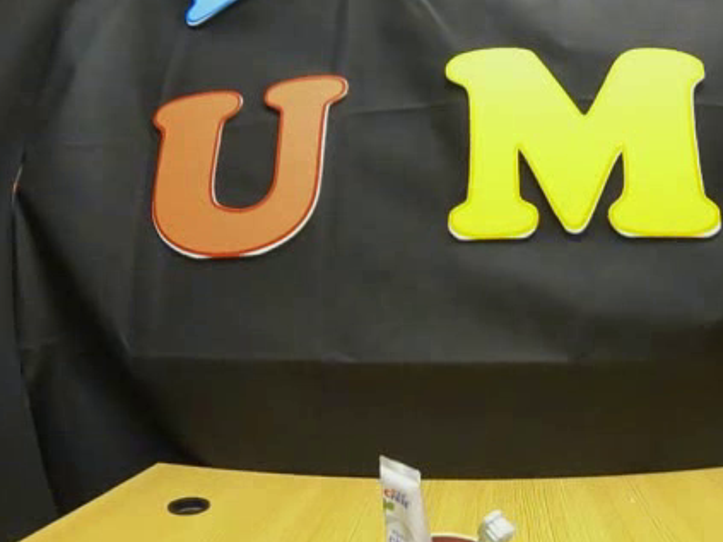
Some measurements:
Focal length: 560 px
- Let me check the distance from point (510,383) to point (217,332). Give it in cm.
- 39.3 centimeters.
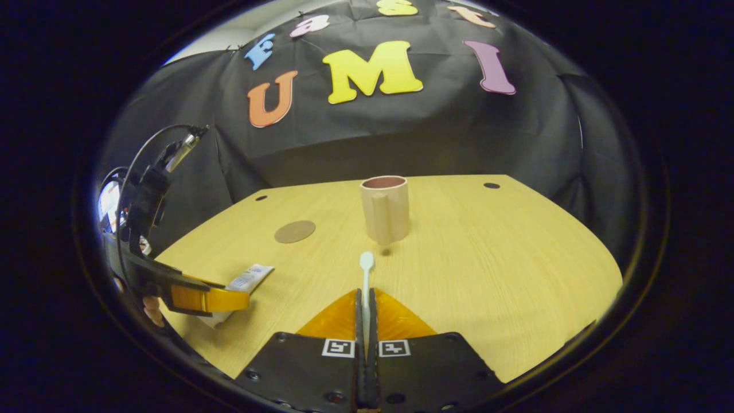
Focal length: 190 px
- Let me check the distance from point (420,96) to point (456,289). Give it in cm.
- 64.3 centimeters.
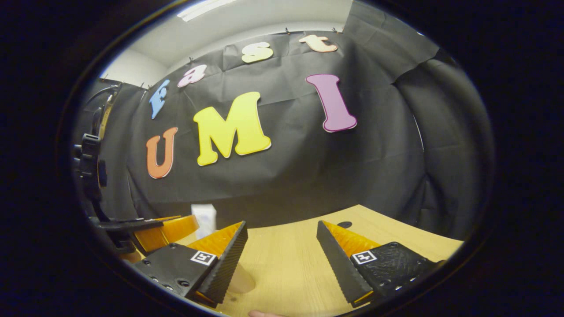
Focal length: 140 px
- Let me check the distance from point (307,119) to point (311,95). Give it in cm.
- 12.8 centimeters.
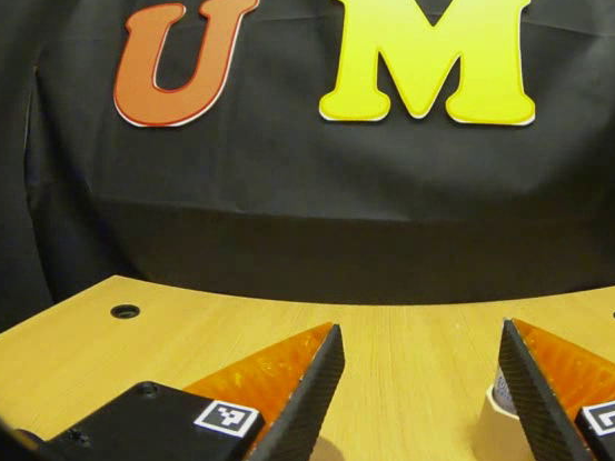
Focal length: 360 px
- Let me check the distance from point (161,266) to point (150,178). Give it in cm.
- 18.5 centimeters.
